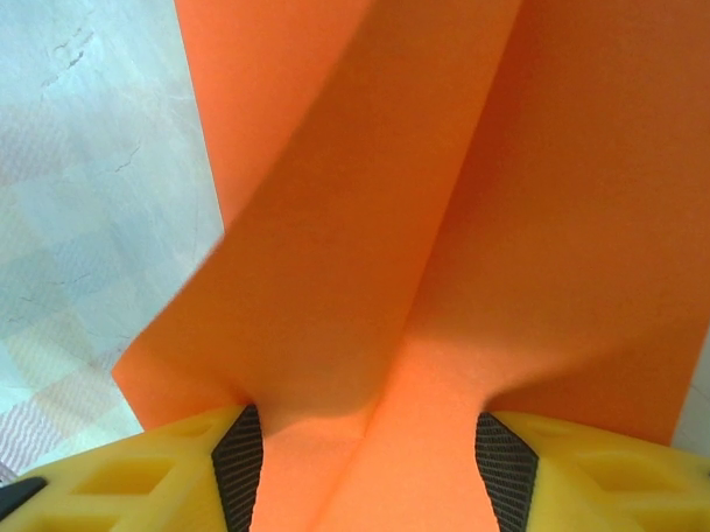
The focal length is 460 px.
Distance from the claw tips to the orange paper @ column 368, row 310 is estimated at 2.4cm.
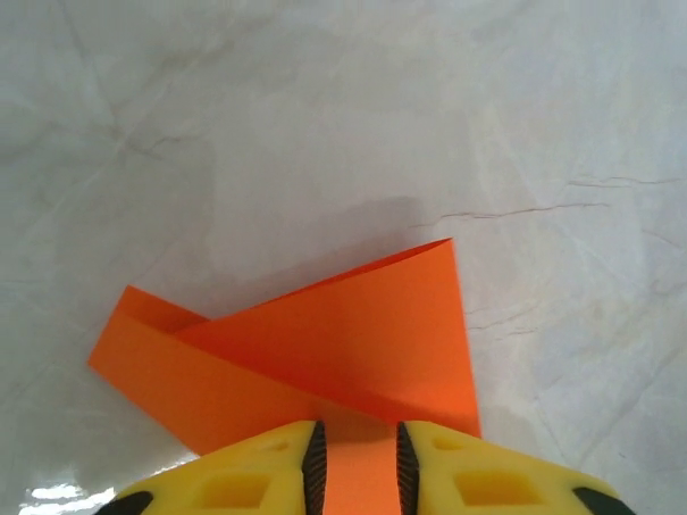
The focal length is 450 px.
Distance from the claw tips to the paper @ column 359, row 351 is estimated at 2.0cm.
